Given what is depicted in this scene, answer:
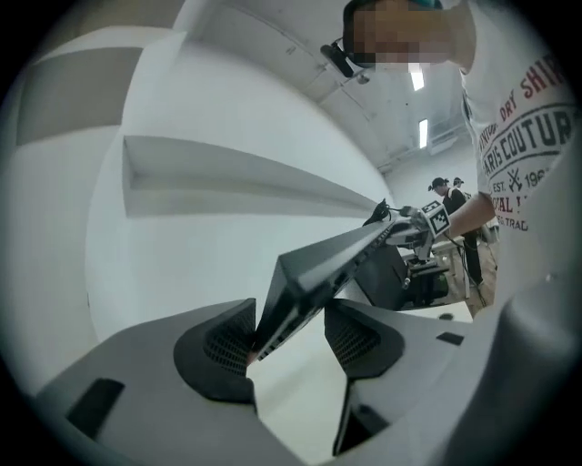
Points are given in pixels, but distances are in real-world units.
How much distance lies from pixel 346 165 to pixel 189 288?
4.222 feet

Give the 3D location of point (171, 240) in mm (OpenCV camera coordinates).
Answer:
(-347, 24, 321)

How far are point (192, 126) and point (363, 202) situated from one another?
1.49 m

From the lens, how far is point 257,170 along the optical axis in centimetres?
50.2

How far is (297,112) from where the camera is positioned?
2.637 ft

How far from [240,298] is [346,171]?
3.586 feet

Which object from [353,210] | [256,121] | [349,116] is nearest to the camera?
[256,121]

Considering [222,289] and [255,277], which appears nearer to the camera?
[222,289]

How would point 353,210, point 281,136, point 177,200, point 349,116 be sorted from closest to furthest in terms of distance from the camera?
1. point 177,200
2. point 281,136
3. point 353,210
4. point 349,116

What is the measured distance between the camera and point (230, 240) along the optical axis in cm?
44.5

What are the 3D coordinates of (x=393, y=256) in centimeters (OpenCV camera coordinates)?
(100.3, 23.5, 116.5)

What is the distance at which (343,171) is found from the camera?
952 mm

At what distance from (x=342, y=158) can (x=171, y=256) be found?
4.234 ft

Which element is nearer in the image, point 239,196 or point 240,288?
point 240,288

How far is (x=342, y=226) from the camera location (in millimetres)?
1010

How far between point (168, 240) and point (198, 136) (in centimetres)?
30.4

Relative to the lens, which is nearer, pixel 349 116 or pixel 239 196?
pixel 239 196

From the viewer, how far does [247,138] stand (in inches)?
15.97

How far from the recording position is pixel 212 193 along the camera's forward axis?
447 millimetres

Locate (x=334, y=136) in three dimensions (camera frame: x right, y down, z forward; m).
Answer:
(0.432, -0.984, 1.196)

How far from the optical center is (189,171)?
0.38m

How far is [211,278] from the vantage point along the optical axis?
0.36m

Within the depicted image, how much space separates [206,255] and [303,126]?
0.91 metres
